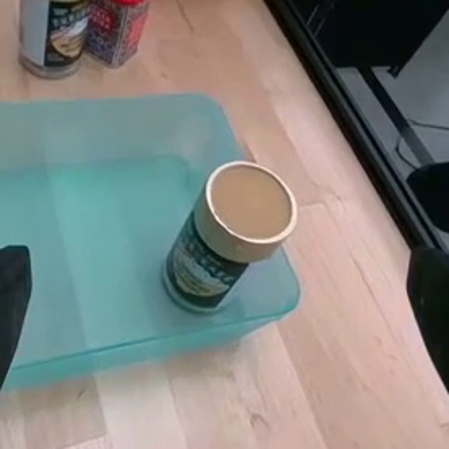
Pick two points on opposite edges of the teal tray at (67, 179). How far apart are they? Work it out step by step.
Physical size ≈ 18.7 cm
Opposite edges: (71, 103), (83, 373)
Size in pixels = √((83 - 71)² + (373 - 103)²) = 270 px
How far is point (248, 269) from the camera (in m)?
0.33
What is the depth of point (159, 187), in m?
0.44
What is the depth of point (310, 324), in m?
0.40
